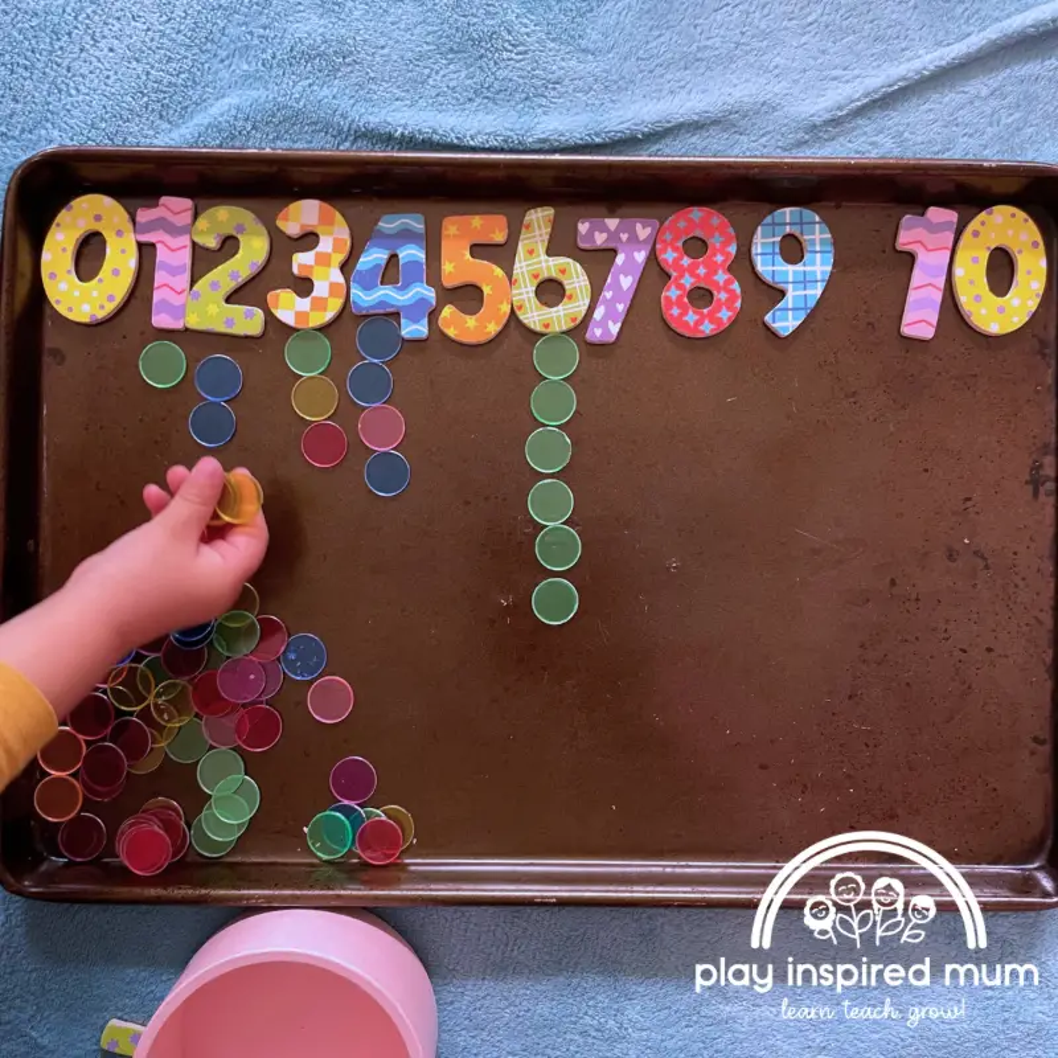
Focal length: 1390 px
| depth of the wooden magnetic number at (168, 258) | 0.586 m |
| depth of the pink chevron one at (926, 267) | 0.589 m |
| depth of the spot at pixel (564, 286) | 0.591 m |
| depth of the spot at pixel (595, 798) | 0.595 m |
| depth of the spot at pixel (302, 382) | 0.589 m |
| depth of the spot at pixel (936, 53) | 0.604 m |
